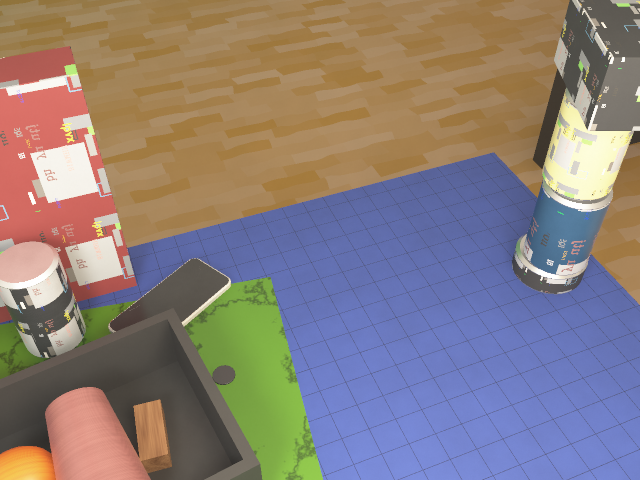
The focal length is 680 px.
Between the phone at (177, 293) and the block at (152, 436), the object deeper in the scene is the phone.
Looking through the camera, the can at (40, 299) is about 69 centimeters away.
In camera coordinates, the coin at (223, 375) has a depth of 73 centimeters.
From the look of it, the spot at pixel (93, 219) is 74 centimeters from the camera.
